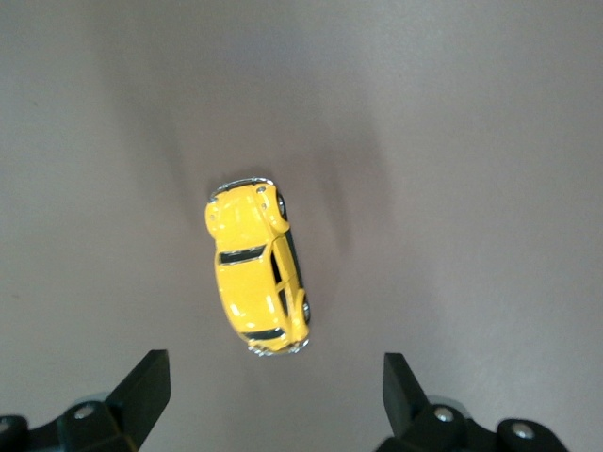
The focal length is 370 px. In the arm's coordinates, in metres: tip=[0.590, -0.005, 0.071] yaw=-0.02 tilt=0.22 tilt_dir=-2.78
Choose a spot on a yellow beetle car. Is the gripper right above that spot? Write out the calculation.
Yellow beetle car: pixel (258, 277)
Spot straight below the gripper: (305, 306)
Gap right in the picture ≈ -0.022 m
Gap up in the picture ≈ 0.025 m
Picture right, in the arm's axes = (cos(yaw), sin(yaw)) = (cos(-0.02), sin(-0.02)) = (1.000, -0.020)
Picture up, in the arm's axes = (-sin(yaw), cos(yaw)) = (0.020, 1.000)
Move = gap right × picture right + gap up × picture up = -0.022 × (1.000, -0.020) + 0.025 × (0.020, 1.000) = (-0.021, 0.025) m
Goal = tip + move = (0.590, -0.005) + (-0.021, 0.025) = (0.569, 0.020) m
Length of the move = √((-0.021)² + 0.025²) = 0.033 m
Lined up (within 0.02 m)? 0.033 ≥ 0.02, so no
